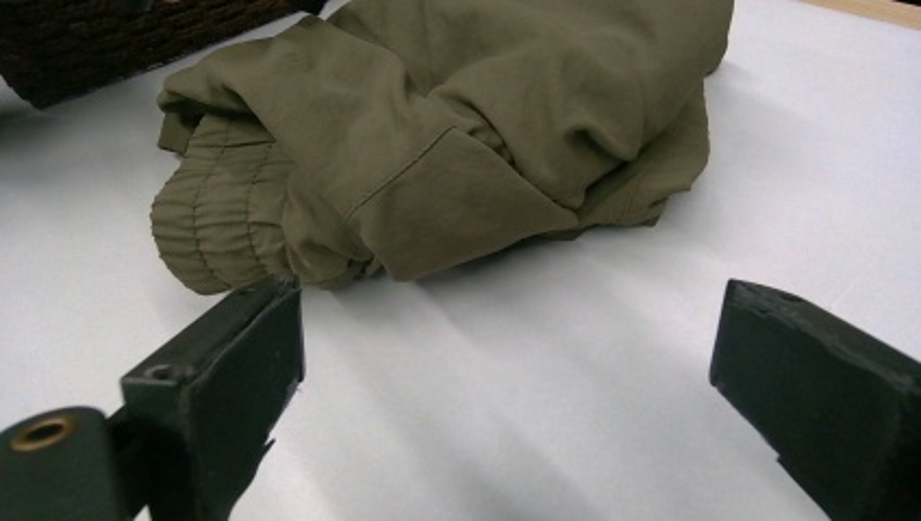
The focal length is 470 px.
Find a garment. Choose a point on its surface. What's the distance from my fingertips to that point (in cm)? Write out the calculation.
Where the fingertips would meet: at (497, 288), depth ~ 11.2 cm
Garment: at (426, 131), depth ~ 14.3 cm
Forward = object depth - fingertip depth = 14.3 - 11.2 = 3.1 cm
Right of the fingertips ~ -1.9 cm
Down from the fingertips ~ -4.6 cm
Straight-line distance = sqrt(forward**2 + right**2 + down**2) = sqrt(3.1**2 + (-1.9)**2 + (-4.6)**2) = 5.9 cm
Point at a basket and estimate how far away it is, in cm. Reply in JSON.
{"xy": [79, 44], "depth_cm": 29.6}
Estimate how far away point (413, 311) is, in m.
0.18
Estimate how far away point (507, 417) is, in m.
0.15
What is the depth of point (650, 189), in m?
0.18
